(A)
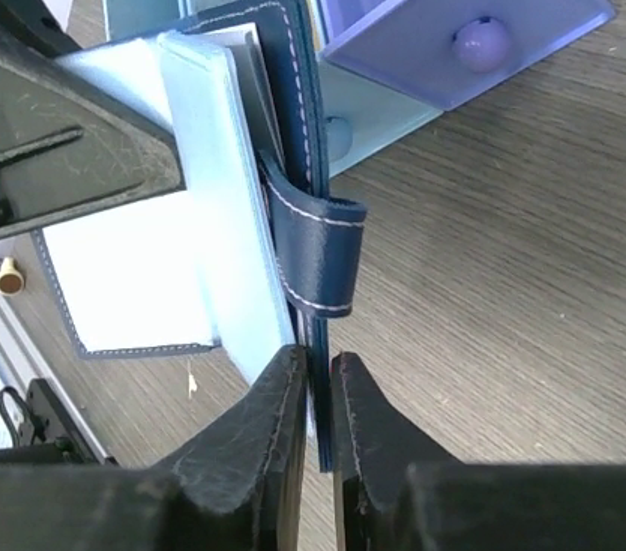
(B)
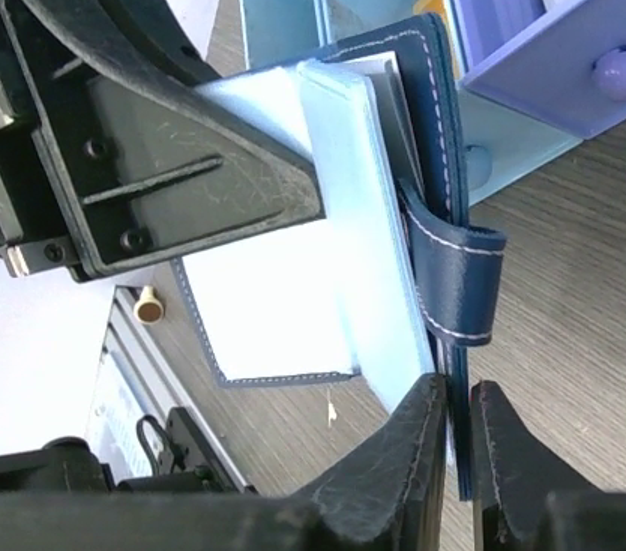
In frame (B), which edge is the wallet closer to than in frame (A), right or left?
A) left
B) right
B
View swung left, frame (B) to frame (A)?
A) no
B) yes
A
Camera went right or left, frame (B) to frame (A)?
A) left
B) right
B
